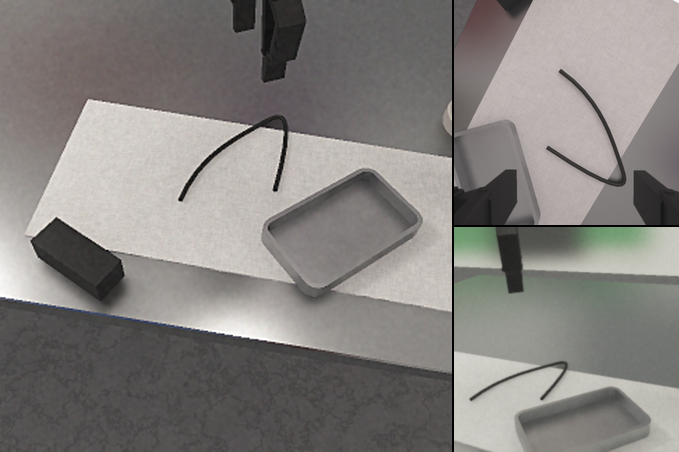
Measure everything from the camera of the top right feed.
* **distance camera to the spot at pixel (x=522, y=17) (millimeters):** 320
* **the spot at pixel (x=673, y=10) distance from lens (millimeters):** 306
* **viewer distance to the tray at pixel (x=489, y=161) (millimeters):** 339
